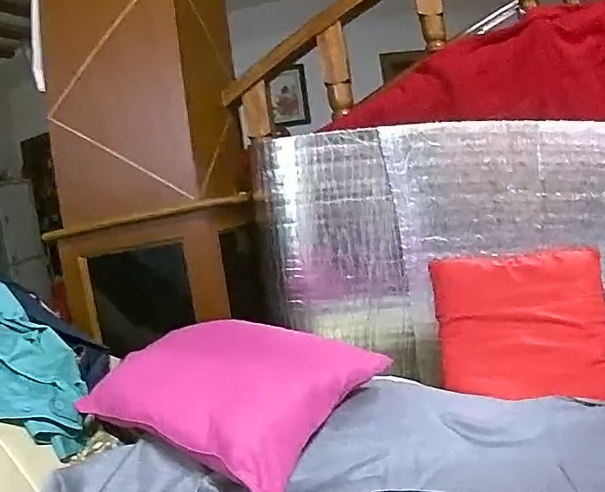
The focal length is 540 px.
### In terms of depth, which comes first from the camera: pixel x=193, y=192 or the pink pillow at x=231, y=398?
pink pillow at x=231, y=398

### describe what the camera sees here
A pink pillow and a red cushion rest on grey-blue fabric in front of a shiny silver sheet, with clothes to the left and a wooden pillar and stair railing behind.

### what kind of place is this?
Indoors, beside a wooden staircase

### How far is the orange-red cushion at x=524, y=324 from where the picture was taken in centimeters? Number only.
105.7

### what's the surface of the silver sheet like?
It's shiny and crinkled, like reflective foil.

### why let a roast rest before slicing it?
Resting helps the meat hold on to its juices when it's cut.

